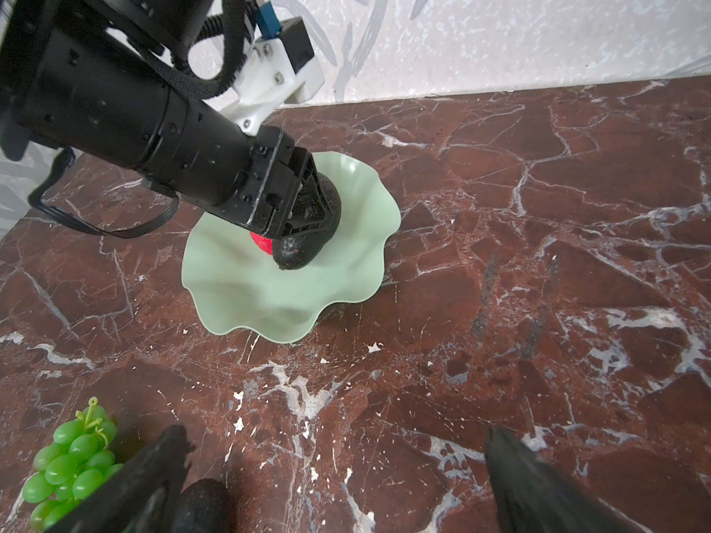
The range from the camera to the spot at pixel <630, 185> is 342 millimetres.
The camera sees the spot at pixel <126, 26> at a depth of 130 millimetres.
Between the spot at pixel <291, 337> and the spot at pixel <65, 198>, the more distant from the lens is the spot at pixel <65, 198>.
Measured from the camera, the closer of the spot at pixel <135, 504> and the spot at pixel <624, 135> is the spot at pixel <135, 504>.
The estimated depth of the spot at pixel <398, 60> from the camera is 494 millimetres.
